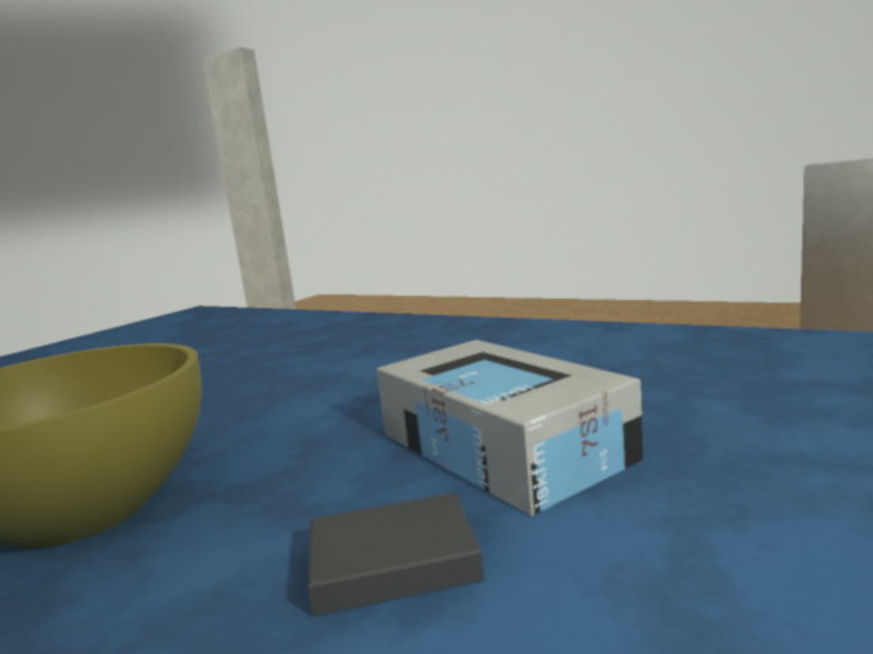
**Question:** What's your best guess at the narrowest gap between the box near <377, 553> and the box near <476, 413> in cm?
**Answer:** 2.3 centimetres

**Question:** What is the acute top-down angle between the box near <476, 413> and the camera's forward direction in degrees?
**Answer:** 33°

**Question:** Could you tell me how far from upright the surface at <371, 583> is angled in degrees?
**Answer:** 0°

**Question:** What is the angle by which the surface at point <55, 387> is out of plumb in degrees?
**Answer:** 10°

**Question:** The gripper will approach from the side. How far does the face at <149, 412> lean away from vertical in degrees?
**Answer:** 5°

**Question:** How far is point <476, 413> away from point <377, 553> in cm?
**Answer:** 7.9 centimetres

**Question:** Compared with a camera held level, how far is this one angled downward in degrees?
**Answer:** 13°

